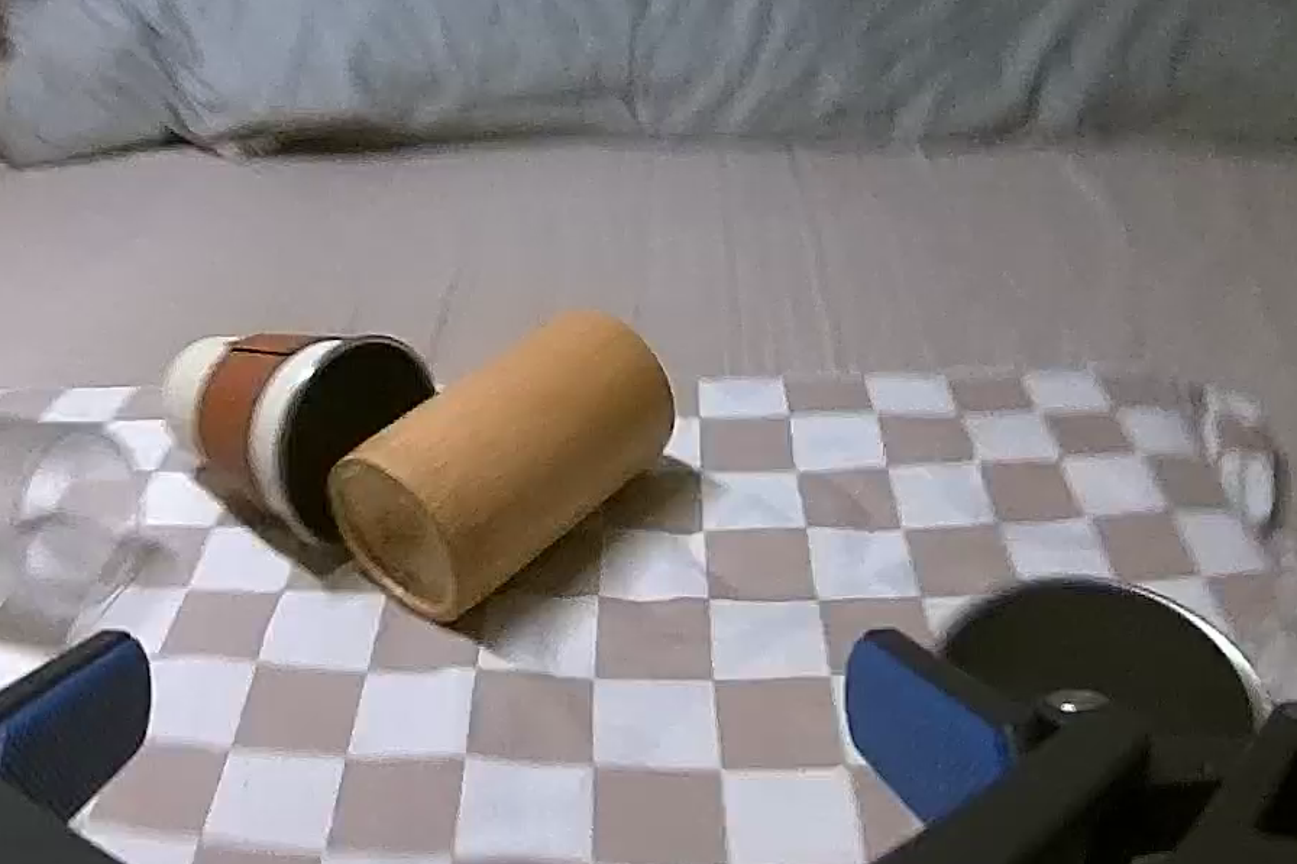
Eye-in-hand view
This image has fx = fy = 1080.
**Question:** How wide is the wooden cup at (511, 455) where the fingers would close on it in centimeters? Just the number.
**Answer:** 6.5

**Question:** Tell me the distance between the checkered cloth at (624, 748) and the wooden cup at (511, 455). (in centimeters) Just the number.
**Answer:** 10.6

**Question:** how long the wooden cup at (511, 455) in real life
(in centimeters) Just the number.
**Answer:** 13.4

